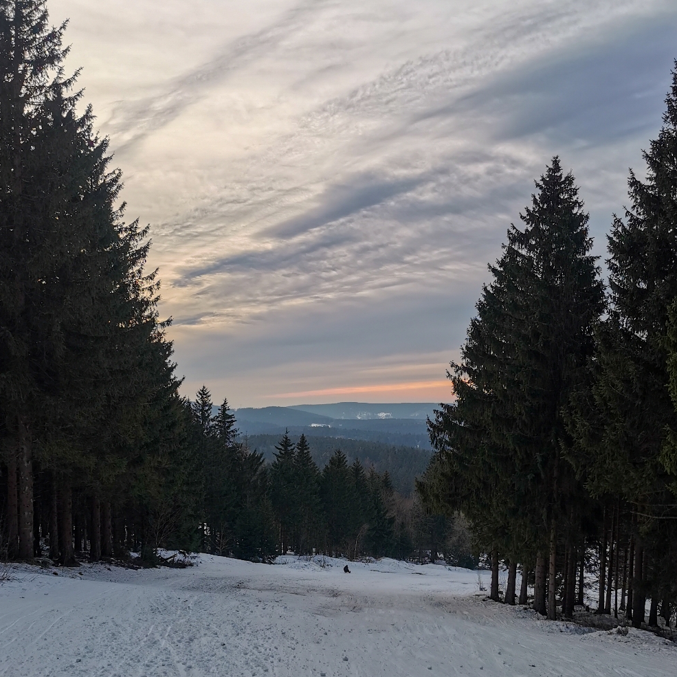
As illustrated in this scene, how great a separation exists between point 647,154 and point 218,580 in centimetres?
2207

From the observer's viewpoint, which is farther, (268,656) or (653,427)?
(653,427)

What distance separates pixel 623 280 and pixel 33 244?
16.1m

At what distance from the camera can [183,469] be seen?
1364 inches

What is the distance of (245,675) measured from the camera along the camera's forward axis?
8.09 m

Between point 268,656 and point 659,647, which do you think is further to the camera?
point 659,647

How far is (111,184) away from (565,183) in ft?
54.5

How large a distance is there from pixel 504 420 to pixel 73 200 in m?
15.9

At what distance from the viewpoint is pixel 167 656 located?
28.4ft

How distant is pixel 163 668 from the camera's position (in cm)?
803

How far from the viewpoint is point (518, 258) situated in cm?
1908

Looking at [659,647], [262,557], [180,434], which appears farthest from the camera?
[262,557]

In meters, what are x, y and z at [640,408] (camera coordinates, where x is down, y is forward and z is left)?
(1.61, 13.11, -6.97)

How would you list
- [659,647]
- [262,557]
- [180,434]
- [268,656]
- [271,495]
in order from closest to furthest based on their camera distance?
[268,656]
[659,647]
[180,434]
[262,557]
[271,495]

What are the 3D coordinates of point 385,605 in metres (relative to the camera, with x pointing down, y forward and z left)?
(8.31, 18.09, -1.49)

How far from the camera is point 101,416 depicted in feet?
61.7

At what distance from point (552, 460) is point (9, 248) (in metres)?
17.0

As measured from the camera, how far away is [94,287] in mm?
17200

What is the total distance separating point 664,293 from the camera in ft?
41.9

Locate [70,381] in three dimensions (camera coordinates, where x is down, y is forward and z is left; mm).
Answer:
(1244, 17223, 7862)

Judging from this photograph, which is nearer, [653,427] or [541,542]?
[653,427]

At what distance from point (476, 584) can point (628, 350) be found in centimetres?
3383

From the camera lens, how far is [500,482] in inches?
748
